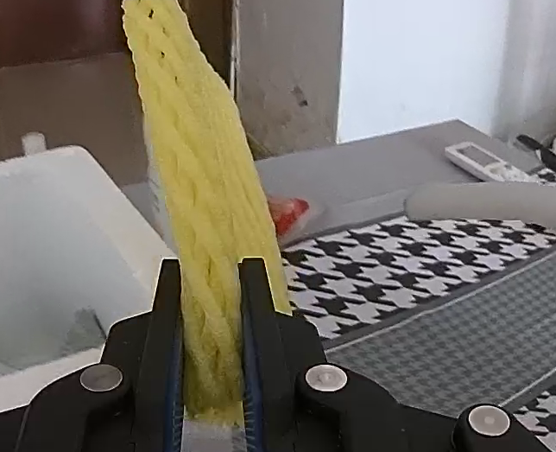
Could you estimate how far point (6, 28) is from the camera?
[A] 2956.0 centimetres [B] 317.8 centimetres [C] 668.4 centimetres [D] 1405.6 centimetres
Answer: [B]
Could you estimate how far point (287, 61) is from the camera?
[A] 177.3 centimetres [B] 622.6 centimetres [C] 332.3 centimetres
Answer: [A]
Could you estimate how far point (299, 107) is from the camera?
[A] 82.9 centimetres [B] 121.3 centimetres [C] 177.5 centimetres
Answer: [C]
